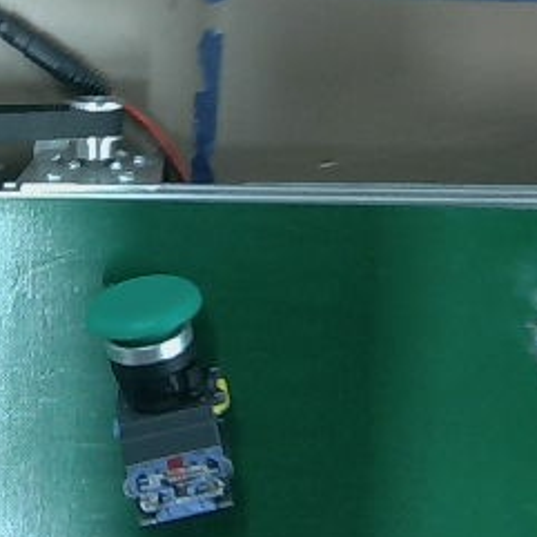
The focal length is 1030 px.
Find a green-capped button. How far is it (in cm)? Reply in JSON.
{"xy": [143, 308], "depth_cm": 35.0}
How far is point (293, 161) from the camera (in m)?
0.421
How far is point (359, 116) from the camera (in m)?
0.419
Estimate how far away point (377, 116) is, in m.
0.419
